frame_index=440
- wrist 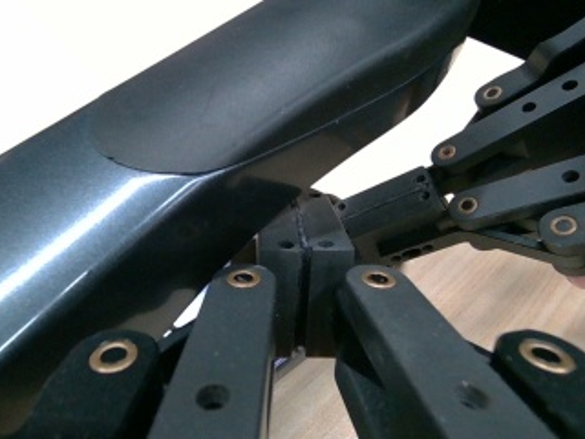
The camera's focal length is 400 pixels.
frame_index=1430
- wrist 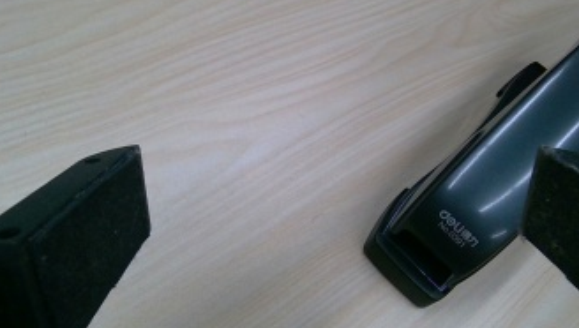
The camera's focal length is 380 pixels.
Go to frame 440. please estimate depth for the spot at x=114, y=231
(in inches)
Roughly 2.8 inches
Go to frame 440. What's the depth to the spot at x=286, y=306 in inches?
Roughly 3.3 inches
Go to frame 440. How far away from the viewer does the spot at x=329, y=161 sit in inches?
Roughly 3.4 inches
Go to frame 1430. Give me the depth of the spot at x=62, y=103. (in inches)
Roughly 8.5 inches
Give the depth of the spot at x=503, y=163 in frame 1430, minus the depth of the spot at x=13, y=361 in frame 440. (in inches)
4.8 inches
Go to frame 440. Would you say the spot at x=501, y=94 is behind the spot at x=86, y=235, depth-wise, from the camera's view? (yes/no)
Yes
